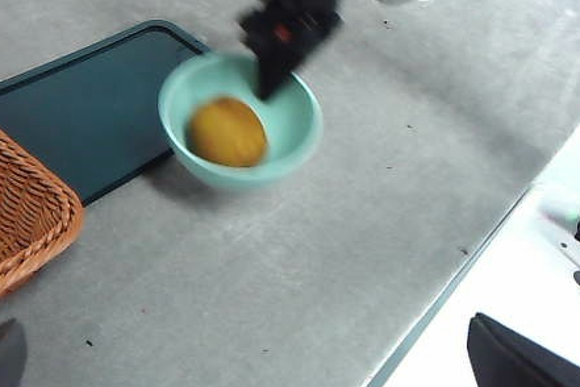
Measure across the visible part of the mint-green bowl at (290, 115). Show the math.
Physical size ≈ 12.2 cm
Opposite edges: (215, 53), (268, 184)
Size in the image = √((268 − 215)² + (184 − 53)²) = 141 px
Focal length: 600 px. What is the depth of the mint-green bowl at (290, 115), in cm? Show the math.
Depth = focal length × physical size / size in the image = 600 × 12.2 / 141 = 51.9 cm
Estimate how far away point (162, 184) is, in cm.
51.6
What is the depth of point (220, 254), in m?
0.475
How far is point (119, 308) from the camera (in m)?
0.429
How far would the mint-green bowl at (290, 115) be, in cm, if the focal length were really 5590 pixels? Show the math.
Depth = focal length × physical size / size in the image = 5590 × 12.2 / 141 = 483.7 cm
